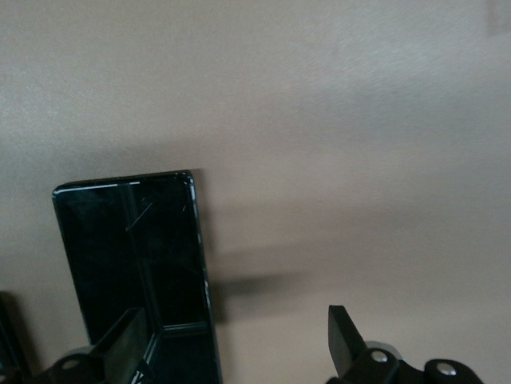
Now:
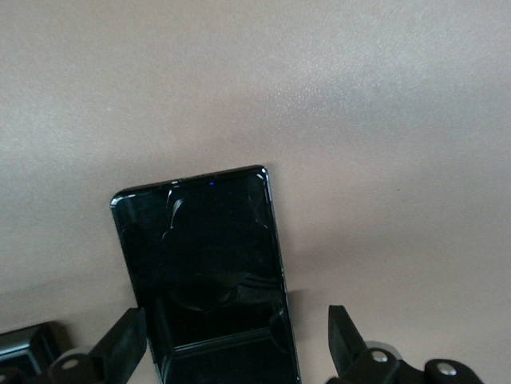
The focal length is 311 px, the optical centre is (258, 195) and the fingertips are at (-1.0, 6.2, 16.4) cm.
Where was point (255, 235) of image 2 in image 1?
[178, 232]
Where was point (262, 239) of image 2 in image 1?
[184, 236]
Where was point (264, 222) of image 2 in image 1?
[187, 221]
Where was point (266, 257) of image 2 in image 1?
[187, 251]
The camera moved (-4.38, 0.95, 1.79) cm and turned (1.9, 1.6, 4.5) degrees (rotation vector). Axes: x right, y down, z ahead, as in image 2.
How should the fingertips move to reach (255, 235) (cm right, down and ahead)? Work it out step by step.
Match in image 1: (178, 232)
Lens distortion: small
Corrected for the turn = (178, 232) rotated by (-1.9, -1.6, -4.5) degrees = (172, 249)
Shift in x = 172 - 255 = -83 px
Pixels from centre = 172 - 258 = -86 px
Depth = (focal length * move right - pixels from centre * move ahead) / shift = (311 * (-4.38) - (-86) * 1.79) / (-83) = (-1362.18 - (-153.94)) / (-83) = -1208.24 / (-83) = 14.6 cm
Right of the camera = (x - centre x) * depth / focal length = (255 - 258) * 14.6 / 311 = -0.1 cm
Down from the camera = (y - centre y) * depth / focal length = (235 - 195) * 14.6 / 311 = 1.9 cm
Offset = (right, down, depth) - fingertips = (-0.1, 1.9, 14.6) - (-1.0, 6.2, 16.4) = (0.9, -4.3, -1.8) cm
Would closing now pinch that exact spot? no
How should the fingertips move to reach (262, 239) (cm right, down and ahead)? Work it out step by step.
Match in image 1: (184, 236)
Lens distortion: small
Corrected for the turn = (184, 236) rotated by (-1.9, -1.6, -4.5) degrees = (178, 253)
Shift in x = 178 - 262 = -84 px
Pixels from centre = 178 - 258 = -80 px
Depth = (focal length * move right - pixels from centre * move ahead) / shift = (311 * (-4.38) - (-80) * 1.79) / (-84) = (-1362.18 - (-143.2)) / (-84) = -1218.98 / (-84) = 14.5 cm
Right of the camera = (x - centre x) * depth / focal length = (262 - 258) * 14.5 / 311 = 0.2 cm
Down from the camera = (y - centre y) * depth / focal length = (239 - 195) * 14.5 / 311 = 2.1 cm
Offset = (right, down, depth) - fingertips = (0.2, 2.1, 14.5) - (-1.0, 6.2, 16.4) = (1.2, -4.1, -1.9) cm
Would closing now pinch that exact spot? no
